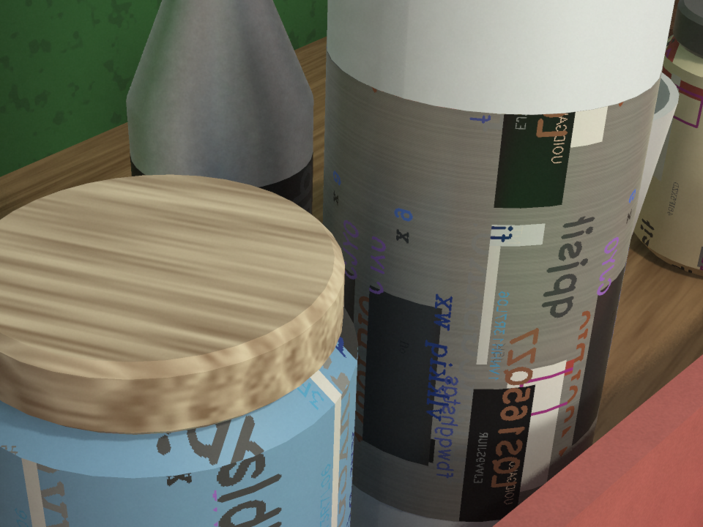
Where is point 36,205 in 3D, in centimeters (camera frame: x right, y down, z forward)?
(-6.4, -1.2, 22.0)

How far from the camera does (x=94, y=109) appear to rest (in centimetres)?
55.4

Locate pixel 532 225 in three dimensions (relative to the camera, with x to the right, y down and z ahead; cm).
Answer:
(3.8, -0.8, 23.1)

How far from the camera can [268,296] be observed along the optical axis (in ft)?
0.64

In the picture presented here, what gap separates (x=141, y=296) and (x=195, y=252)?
1.7 cm

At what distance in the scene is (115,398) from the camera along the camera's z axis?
17.7cm

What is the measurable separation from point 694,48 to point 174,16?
0.23m

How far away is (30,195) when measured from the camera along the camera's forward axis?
1.648ft

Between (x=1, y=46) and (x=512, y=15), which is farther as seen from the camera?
(x=1, y=46)

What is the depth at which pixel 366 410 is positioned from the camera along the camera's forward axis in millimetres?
269

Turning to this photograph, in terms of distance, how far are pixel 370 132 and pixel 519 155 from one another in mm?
32

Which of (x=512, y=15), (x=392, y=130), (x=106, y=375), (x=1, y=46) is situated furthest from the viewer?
(x=1, y=46)

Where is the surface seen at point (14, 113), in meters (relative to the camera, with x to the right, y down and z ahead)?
(-0.158, -0.071, 0.512)

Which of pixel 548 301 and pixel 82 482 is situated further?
pixel 548 301

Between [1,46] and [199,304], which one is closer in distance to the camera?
[199,304]

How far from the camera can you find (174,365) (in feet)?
0.58

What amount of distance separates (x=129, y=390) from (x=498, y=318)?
96mm

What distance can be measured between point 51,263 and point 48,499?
0.141 ft

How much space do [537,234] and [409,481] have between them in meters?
0.08

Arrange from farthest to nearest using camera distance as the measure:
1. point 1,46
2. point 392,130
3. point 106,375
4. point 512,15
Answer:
point 1,46
point 392,130
point 512,15
point 106,375

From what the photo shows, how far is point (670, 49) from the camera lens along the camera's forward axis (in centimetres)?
44.0

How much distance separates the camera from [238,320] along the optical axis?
18.7cm

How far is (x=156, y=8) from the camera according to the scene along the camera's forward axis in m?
0.57
